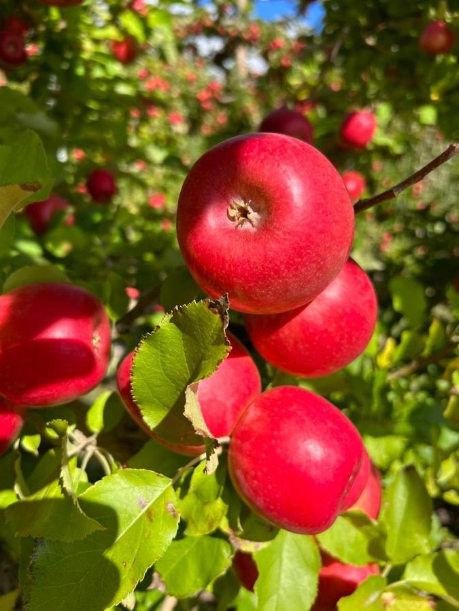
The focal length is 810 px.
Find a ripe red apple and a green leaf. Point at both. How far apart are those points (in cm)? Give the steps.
Ripe red apple: pixel (264, 223), depth: about 35.0 cm
Green leaf: pixel (177, 368), depth: about 35.0 cm
Offset in the image plane: about 7.3 cm
Depth offset = 35.0 - 35.0 = 0.0 cm
Straight-line distance = sqrt(offset in the image plane^2 + depth offset^2) = sqrt(7.3^2 + 0.0^2) = 7.3 cm
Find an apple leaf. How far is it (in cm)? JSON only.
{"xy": [406, 516], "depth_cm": 42.8}
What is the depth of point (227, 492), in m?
0.403
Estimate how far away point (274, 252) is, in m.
0.343
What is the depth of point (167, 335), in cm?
34.3
